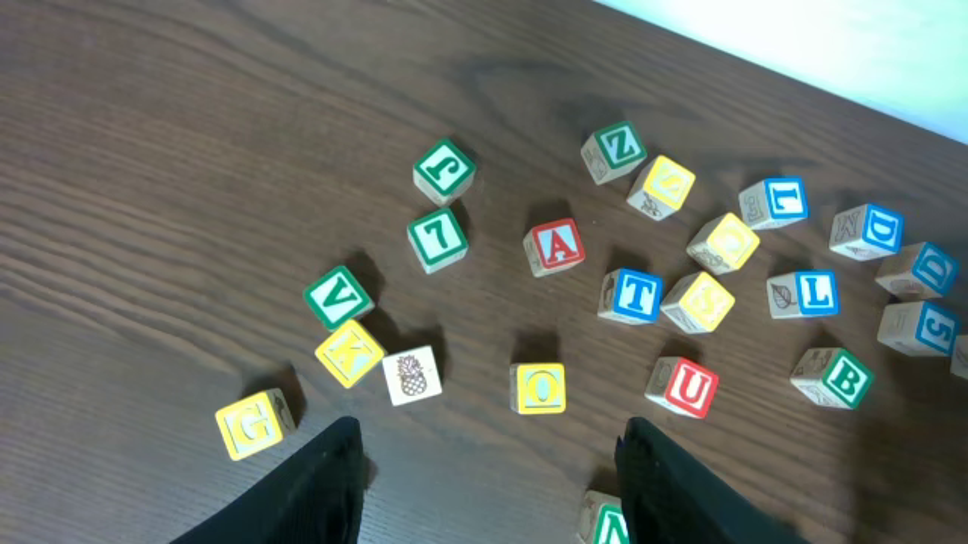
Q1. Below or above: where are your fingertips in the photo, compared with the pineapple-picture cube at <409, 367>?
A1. below

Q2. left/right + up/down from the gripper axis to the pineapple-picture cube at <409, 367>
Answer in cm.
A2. left 4.6; down 10.9

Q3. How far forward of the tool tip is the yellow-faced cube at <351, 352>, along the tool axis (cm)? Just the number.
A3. 17.0

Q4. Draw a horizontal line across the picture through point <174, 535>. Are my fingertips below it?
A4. no

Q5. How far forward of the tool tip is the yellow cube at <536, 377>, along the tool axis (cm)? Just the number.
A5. 17.3

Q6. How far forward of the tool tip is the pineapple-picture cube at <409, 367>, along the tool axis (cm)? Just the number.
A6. 16.8

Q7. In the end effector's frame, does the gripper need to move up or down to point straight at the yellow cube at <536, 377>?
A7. down

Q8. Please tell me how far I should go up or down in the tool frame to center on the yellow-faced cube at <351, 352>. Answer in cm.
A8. down 9.9

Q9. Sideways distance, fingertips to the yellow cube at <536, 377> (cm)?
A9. right 3.0

